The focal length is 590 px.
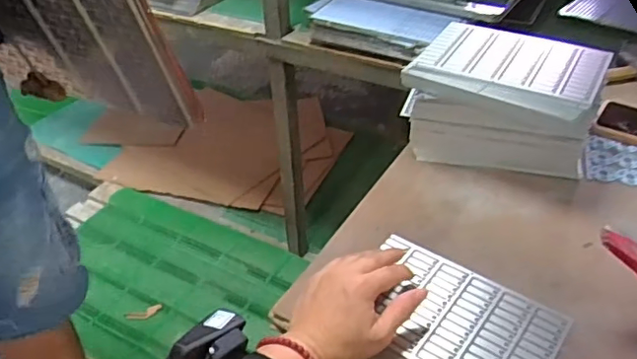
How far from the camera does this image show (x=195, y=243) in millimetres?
1552

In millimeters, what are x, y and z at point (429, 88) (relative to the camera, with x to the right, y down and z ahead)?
(127, -104, 672)

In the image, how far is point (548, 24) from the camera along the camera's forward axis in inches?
45.60

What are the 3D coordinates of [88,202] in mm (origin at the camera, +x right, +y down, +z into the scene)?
(-686, 69, 1751)

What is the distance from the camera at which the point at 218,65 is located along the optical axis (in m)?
2.785

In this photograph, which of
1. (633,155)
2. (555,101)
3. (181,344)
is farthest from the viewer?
(633,155)

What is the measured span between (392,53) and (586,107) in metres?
0.497

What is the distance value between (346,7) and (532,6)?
0.415 m

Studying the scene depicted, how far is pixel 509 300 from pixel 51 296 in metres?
0.717

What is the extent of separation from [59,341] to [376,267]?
77.5 centimetres

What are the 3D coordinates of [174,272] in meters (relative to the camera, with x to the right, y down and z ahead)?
(-0.362, 0.233, 1.470)

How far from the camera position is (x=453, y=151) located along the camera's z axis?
0.718m

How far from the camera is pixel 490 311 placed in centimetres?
54.0

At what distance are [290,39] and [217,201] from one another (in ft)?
2.297

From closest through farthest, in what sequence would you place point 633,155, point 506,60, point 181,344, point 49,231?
point 181,344
point 506,60
point 633,155
point 49,231

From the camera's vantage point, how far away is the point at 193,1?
4.264ft

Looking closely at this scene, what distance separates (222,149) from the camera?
195.9cm

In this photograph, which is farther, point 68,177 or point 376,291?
point 68,177

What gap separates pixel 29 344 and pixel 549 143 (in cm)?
93.3

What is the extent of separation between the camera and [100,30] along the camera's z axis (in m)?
0.678

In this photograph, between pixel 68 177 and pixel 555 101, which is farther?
pixel 68 177

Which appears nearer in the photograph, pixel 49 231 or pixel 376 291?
pixel 376 291

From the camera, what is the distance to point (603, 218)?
604 mm
